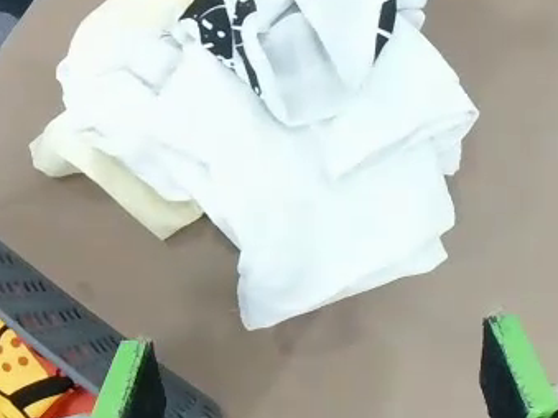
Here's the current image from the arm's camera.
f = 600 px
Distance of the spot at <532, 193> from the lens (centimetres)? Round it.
41

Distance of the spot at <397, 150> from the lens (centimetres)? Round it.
34

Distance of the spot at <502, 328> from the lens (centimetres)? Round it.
13

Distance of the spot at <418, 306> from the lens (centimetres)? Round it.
42

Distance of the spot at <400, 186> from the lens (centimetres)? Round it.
35

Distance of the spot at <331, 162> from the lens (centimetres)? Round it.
34

